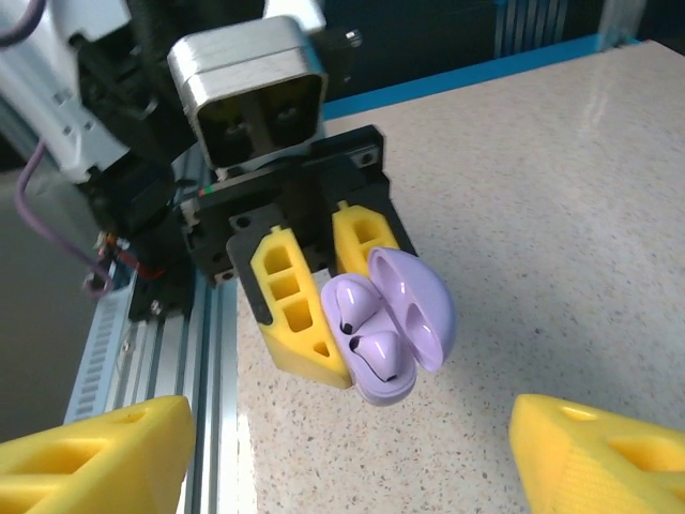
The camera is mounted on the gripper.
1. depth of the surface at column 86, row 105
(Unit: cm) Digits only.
25.3
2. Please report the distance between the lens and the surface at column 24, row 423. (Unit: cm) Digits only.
40.2
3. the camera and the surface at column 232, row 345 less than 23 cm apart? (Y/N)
N
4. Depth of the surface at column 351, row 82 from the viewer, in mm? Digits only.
737
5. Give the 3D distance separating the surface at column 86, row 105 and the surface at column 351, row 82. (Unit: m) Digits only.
0.558
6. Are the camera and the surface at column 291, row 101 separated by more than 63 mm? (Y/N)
Y
